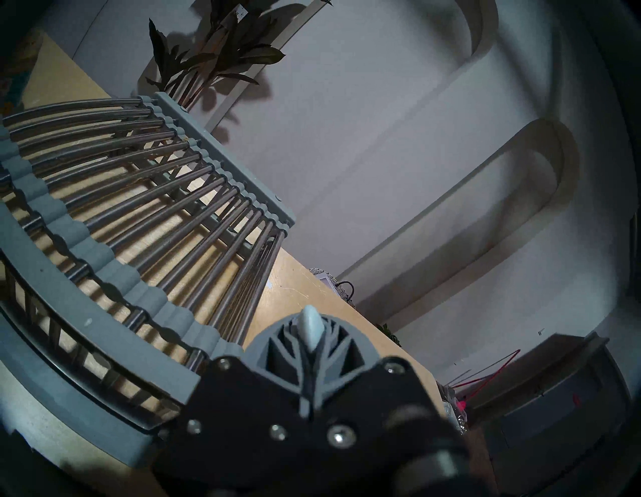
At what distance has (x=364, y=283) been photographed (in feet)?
6.70

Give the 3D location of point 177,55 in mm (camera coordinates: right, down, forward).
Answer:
(-744, -1035, 1116)

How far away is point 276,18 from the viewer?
1.01 meters

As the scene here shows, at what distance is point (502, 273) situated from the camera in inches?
68.42

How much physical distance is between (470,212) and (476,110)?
750 mm

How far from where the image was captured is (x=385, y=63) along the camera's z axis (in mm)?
1290

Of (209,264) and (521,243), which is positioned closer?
(209,264)

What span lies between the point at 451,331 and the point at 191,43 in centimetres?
278.6

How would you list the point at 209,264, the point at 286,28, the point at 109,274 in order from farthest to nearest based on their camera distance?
the point at 286,28 > the point at 209,264 > the point at 109,274

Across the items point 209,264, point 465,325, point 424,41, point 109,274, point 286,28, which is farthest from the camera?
point 465,325

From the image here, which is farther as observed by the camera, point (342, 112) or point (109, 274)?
point (342, 112)

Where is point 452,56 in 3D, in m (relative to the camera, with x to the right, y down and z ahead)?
(0.826, -1.134, 1.236)

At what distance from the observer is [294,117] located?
1459 mm

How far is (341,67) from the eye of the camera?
4.304ft

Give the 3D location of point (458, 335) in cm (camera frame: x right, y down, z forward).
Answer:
(129.9, 80.6, 206.3)

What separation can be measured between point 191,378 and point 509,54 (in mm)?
1878

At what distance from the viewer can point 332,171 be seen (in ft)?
5.27

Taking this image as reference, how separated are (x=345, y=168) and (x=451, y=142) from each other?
65.6 centimetres

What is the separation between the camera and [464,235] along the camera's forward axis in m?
1.81

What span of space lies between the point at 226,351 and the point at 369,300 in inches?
83.41

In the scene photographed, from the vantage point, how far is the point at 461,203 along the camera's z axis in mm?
1685

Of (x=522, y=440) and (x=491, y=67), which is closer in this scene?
(x=491, y=67)

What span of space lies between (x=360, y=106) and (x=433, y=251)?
1208 mm
